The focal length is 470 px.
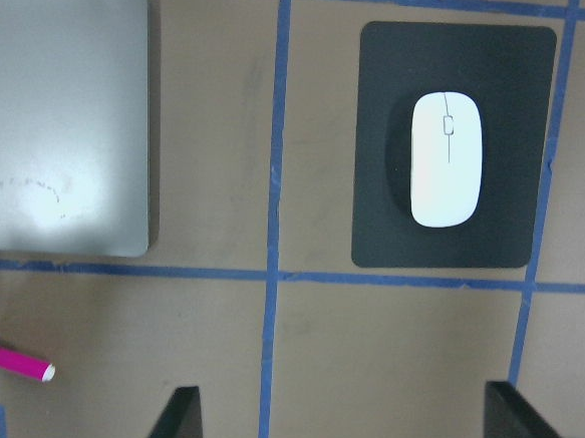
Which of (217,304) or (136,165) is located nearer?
(136,165)

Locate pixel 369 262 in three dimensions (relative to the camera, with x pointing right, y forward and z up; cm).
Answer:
(7.1, 42.5, -4.0)

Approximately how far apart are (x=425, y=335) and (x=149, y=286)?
262mm

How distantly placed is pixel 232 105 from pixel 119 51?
0.098m

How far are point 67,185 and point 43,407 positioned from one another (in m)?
0.216

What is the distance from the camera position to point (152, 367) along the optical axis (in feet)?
1.437

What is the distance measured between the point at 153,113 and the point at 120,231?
0.104 m

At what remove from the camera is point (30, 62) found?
38.1 cm

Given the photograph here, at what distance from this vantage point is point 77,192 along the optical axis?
1.314ft

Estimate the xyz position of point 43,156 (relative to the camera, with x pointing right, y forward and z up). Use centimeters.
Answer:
(-20.7, 39.4, 5.2)

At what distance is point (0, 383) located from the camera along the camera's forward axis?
438 mm

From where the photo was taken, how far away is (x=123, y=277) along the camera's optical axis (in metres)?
0.422

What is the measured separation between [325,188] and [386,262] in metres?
0.088

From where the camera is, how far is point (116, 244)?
0.411 m

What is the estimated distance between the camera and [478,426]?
459mm

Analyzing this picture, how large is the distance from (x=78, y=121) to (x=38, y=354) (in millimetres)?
217

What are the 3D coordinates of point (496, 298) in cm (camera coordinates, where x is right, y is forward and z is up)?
(19.3, 43.6, -7.5)

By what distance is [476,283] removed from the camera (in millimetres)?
432

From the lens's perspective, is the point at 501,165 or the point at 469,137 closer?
the point at 469,137

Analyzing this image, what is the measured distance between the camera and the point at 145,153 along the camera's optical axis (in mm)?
396
